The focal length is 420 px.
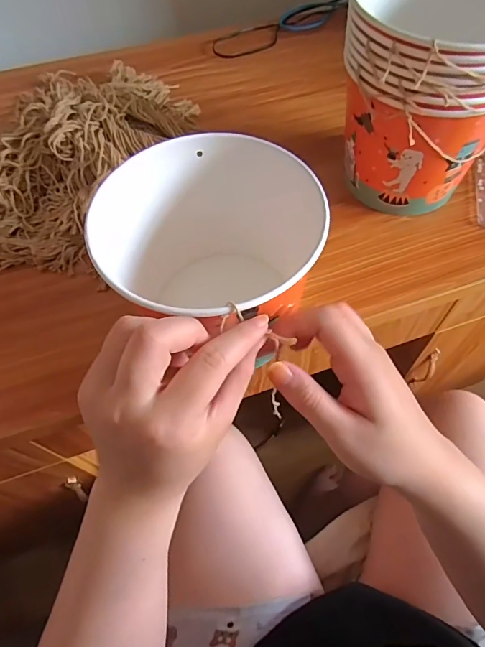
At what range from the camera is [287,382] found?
0.826ft

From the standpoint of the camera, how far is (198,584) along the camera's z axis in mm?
458

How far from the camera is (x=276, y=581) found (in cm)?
47.4

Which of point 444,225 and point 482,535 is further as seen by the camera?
point 444,225

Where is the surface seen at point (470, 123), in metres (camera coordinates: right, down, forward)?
(0.200, -0.175, 0.353)

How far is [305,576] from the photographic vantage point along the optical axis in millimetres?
495

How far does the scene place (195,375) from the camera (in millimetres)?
216

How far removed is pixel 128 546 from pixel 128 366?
13.0 centimetres

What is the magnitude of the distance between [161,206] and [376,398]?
0.23 m

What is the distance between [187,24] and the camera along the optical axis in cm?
76.1

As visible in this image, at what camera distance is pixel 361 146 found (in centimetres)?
41.2

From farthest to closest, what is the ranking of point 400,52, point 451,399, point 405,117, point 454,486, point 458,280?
1. point 451,399
2. point 458,280
3. point 405,117
4. point 400,52
5. point 454,486

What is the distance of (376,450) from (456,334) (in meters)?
0.49

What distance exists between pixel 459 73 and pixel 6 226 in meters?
0.45

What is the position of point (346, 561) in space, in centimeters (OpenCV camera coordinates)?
(14.2, 32.0, 56.4)

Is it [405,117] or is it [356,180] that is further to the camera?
[356,180]

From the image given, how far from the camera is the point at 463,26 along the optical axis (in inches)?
14.10

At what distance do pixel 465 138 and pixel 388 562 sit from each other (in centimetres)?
48.4

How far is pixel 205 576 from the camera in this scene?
46.4 cm

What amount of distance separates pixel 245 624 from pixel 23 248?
0.45 metres

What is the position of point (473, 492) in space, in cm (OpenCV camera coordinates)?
(15.3, 11.2, 27.1)

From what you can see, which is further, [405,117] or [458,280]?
[458,280]

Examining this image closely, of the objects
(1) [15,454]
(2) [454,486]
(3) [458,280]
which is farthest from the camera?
(1) [15,454]
